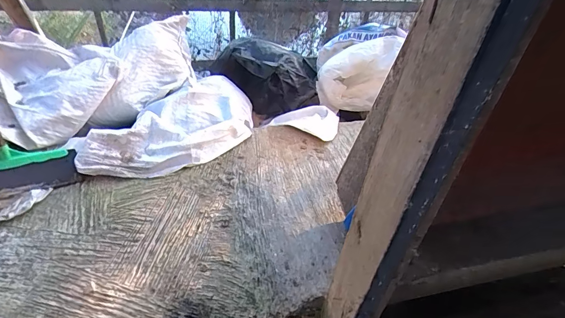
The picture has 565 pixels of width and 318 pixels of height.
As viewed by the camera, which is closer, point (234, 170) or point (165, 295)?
point (165, 295)

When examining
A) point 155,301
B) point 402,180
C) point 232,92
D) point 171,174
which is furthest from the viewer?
point 232,92

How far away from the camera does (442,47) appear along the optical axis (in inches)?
15.75

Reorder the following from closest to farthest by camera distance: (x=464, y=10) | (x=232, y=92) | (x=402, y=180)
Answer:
(x=464, y=10)
(x=402, y=180)
(x=232, y=92)

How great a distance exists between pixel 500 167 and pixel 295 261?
898 millimetres

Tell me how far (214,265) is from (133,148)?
0.496 metres

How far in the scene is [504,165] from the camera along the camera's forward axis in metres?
1.350

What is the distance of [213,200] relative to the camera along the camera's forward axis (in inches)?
44.89

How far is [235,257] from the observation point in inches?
39.99

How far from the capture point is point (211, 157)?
4.111 ft

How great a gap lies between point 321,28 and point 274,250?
5.223 ft

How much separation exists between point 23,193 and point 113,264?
1.285ft

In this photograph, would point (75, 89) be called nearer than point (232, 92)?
Yes

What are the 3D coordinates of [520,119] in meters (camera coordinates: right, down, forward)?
(0.847, -0.142, 1.244)

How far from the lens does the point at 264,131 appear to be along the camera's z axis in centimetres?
139.3

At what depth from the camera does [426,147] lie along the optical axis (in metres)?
0.439

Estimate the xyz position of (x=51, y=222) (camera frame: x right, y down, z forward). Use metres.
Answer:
(-0.698, 0.190, 1.055)

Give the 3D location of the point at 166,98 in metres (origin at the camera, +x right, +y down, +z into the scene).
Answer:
(-0.438, -0.228, 1.316)

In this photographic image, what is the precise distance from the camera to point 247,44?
1.603 metres

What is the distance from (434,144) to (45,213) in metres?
1.126

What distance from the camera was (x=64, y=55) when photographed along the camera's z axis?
132.9cm

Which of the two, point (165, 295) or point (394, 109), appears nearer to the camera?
point (394, 109)

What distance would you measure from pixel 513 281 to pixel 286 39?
1898mm
